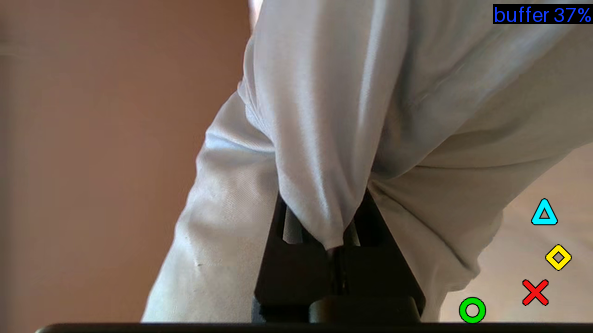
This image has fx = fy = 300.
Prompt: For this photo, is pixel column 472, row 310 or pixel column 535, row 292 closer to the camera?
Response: Pixel column 535, row 292.

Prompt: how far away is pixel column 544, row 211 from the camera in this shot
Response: 29.4 centimeters.

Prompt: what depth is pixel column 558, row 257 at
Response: 28.4 centimeters.

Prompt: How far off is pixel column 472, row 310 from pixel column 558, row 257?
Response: 10.7 centimeters.

